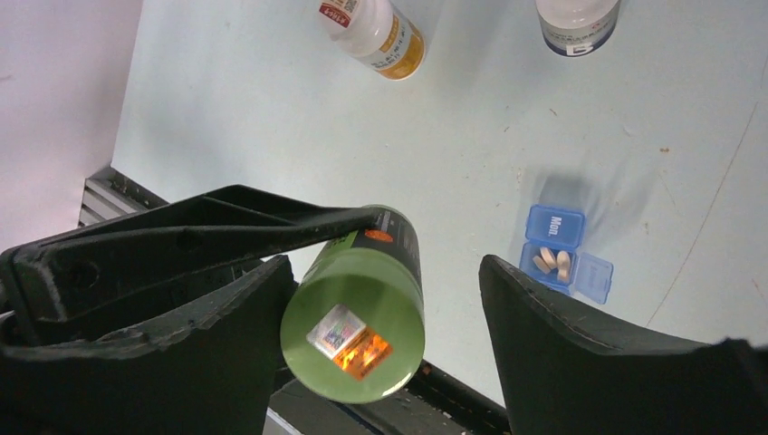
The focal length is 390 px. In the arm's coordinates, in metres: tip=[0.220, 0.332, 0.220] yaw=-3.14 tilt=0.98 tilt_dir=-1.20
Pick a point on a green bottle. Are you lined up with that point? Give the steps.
Green bottle: at (353, 317)
Spot straight below the gripper: (385, 263)
Gap right in the image ≈ 0.003 m
Gap up in the image ≈ -0.014 m
Image right, in the arm's axes = (cos(yaw), sin(yaw)) = (cos(-3.14), sin(-3.14)) = (-1.000, -0.002)
Image up, in the arm's axes = (-sin(yaw), cos(yaw)) = (0.002, -1.000)
Move = gap right * image right + gap up * image up = 0.003 * (-1.000, -0.002) + (-0.014) * (0.002, -1.000) = (-0.003, 0.014) m
Target = tip + move = (0.220, 0.332) + (-0.003, 0.014) = (0.217, 0.346) m
Distance to move = sqrt((-0.003)^2 + 0.014^2) = 0.014 m
Lined up (within 0.02 m)? 0.014 < 0.02, so yes
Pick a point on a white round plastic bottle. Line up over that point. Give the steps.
White round plastic bottle: at (369, 27)
Spot straight below the gripper: (385, 263)
Gap right in the image ≈ -0.069 m
Gap up in the image ≈ 0.150 m
Image right, in the arm's axes = (cos(yaw), sin(yaw)) = (cos(-3.14), sin(-3.14)) = (-1.000, -0.002)
Image up, in the arm's axes = (-sin(yaw), cos(yaw)) = (0.002, -1.000)
Move = gap right * image right + gap up * image up = -0.069 * (-1.000, -0.002) + 0.150 * (0.002, -1.000) = (0.069, -0.150) m
Target = tip + move = (0.220, 0.332) + (0.069, -0.150) = (0.289, 0.182) m
Distance to move = sqrt(0.069^2 + (-0.150)^2) = 0.165 m
Lined up to begin with (within 0.02 m)? 0.165 >= 0.02, so no
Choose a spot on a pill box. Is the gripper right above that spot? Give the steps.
Pill box: at (555, 224)
Spot straight below the gripper: (385, 263)
Gap right in the image ≈ 0.045 m
Gap up in the image ≈ 0.014 m
Image right, in the arm's axes = (cos(yaw), sin(yaw)) = (cos(-3.14), sin(-3.14)) = (-1.000, -0.002)
Image up, in the arm's axes = (-sin(yaw), cos(yaw)) = (0.002, -1.000)
Move = gap right * image right + gap up * image up = 0.045 * (-1.000, -0.002) + 0.014 * (0.002, -1.000) = (-0.045, -0.014) m
Target = tip + move = (0.220, 0.332) + (-0.045, -0.014) = (0.175, 0.318) m
Distance to move = sqrt((-0.045)^2 + (-0.014)^2) = 0.047 m
Lined up (within 0.02 m)? 0.047 >= 0.02, so no
